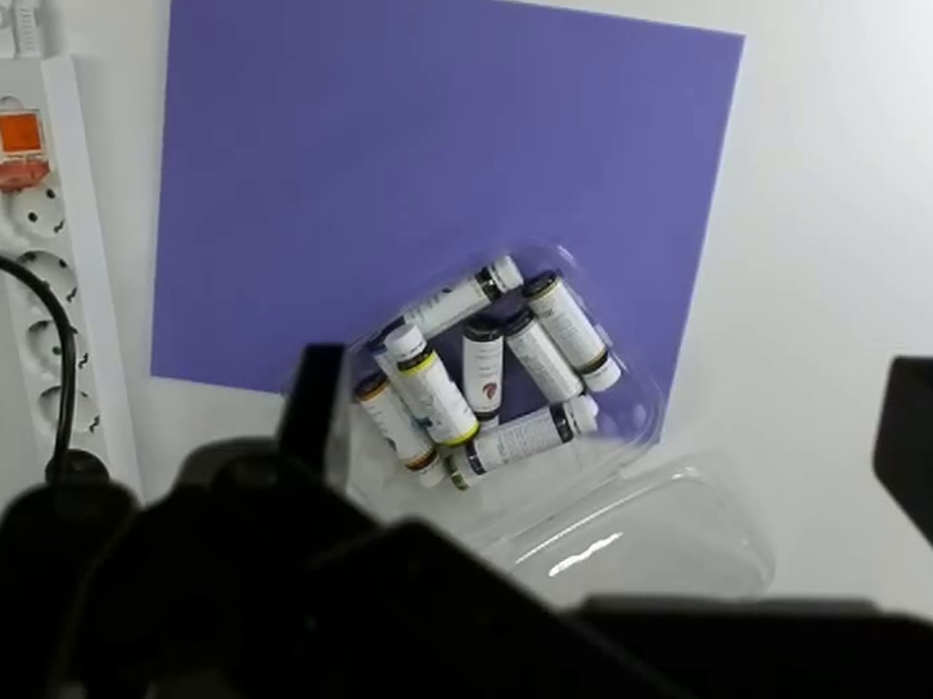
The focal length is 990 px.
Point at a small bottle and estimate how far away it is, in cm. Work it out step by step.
Position in the image: (552, 302)
Opposite edges: (534, 276), (612, 385)
Apparent span = √((612 − 534)² + (385 − 276)²) = 134 px
Real span ≈ 8.3 cm
Depth = focal length × real span ÷ apparent span = 990 × 8.3 ÷ 134 = 61.3 cm
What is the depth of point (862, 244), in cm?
59.4
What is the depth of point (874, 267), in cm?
59.8
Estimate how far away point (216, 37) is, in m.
0.562
